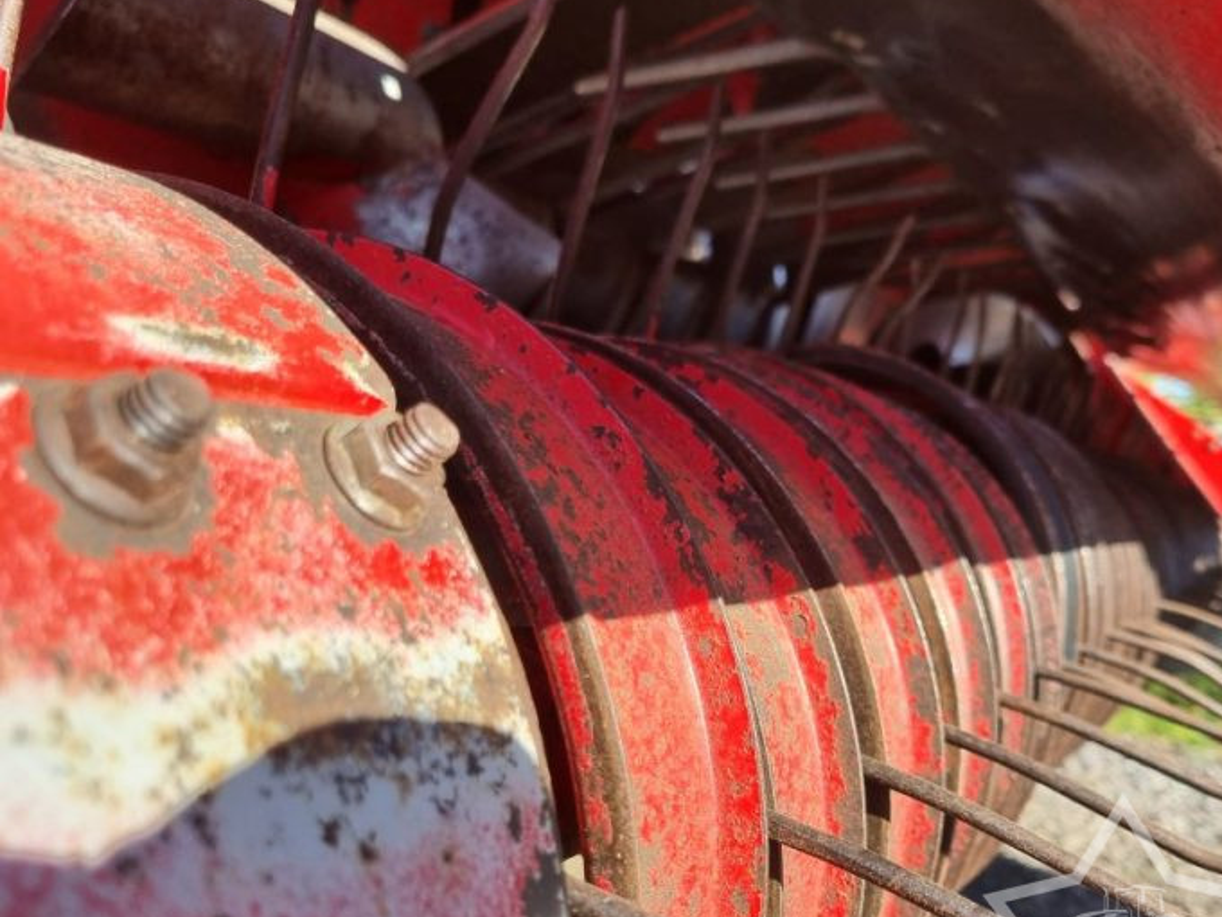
<question>the camera and the bolt thread near (166, 409) more than 0.1 m apart? Write 1 for yes and 0 for no.</question>
<answer>1</answer>
<question>Find the distance between the metal bolt near (128, 443) and the camera. Use m. Just the number.</question>
<answer>0.25</answer>
<question>Point (270, 617) and the metal bolt near (128, 443): distance, in m? Just the number.</question>
<answer>0.04</answer>
<question>Need depth of point (270, 617) from the camera. Use m. Just the number.</question>
<answer>0.27</answer>
<question>Please identify which of point (667, 784) and point (9, 299) is nearest the camera.</question>
<answer>point (9, 299)</answer>
<question>distance point (9, 299) and the bolt thread near (166, 409)
Use m. Just the number.</question>
<answer>0.03</answer>
<question>Determine the distance from point (667, 784) to point (575, 648). Use m. Just the number.</question>
<answer>0.04</answer>
